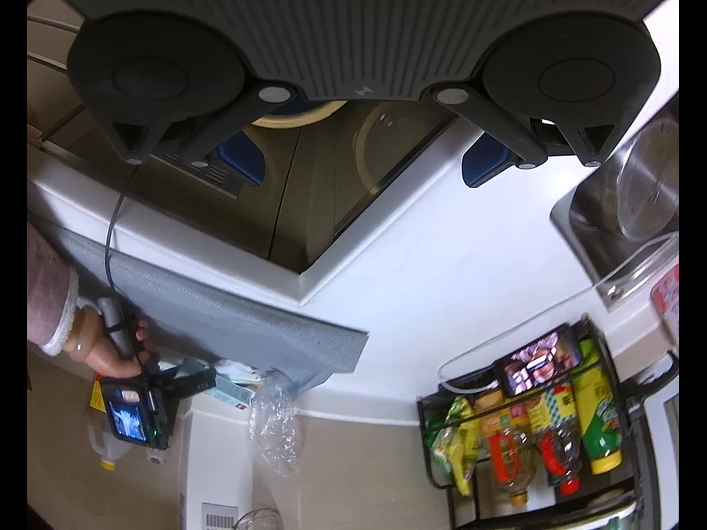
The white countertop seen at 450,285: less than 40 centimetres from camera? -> yes
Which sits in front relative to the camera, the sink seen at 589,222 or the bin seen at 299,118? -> the sink
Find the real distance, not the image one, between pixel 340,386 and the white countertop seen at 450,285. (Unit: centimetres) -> 33.5 centimetres
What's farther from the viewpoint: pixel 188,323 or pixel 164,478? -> pixel 164,478
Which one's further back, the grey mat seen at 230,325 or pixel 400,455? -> pixel 400,455
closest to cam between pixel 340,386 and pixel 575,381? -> pixel 575,381
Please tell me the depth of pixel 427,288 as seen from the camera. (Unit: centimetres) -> 31.7 centimetres
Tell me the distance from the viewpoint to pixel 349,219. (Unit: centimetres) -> 32.8 centimetres
